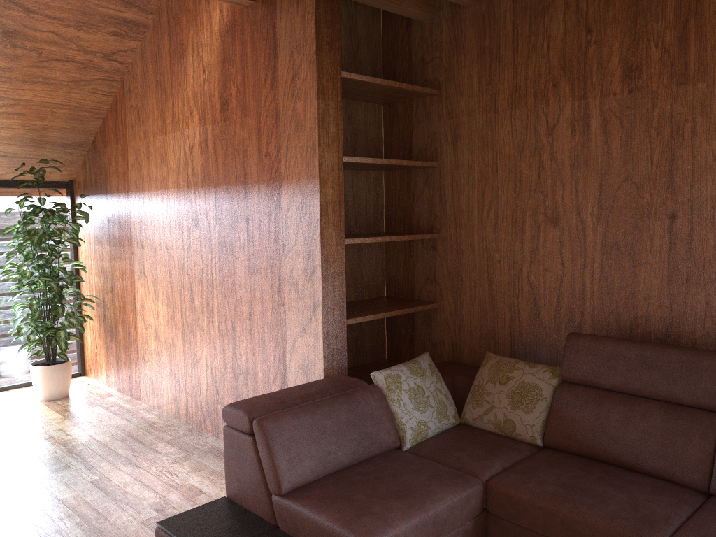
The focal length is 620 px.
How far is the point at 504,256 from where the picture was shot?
3072 mm

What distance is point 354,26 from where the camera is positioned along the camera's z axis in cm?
339

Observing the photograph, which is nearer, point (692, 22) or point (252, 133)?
point (692, 22)

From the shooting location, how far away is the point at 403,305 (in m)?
3.32

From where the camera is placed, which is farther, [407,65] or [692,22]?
[407,65]

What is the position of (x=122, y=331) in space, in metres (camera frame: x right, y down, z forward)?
(-1.75, 0.42, 4.41)

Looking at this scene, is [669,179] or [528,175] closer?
[669,179]

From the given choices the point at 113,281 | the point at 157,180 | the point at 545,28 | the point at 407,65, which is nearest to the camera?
the point at 545,28

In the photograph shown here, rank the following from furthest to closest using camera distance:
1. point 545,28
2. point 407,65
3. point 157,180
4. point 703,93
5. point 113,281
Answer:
point 113,281 → point 157,180 → point 407,65 → point 545,28 → point 703,93

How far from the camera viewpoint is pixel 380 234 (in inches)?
130

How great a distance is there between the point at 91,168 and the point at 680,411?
4.12m

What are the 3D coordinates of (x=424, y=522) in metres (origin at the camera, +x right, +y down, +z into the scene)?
(0.19, 0.82, 2.04)

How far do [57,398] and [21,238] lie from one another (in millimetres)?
1147

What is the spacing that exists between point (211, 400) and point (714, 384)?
2.56m

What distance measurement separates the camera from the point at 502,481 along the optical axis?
88.8 inches

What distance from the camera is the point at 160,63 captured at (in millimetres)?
3691

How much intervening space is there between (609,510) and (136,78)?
140 inches

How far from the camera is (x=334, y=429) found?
237cm

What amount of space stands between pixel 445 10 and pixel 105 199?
271cm

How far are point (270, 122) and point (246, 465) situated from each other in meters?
1.58

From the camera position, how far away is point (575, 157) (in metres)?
2.76

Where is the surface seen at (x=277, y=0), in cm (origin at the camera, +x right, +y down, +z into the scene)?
(-41, -125, 284)

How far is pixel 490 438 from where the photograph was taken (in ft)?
8.62
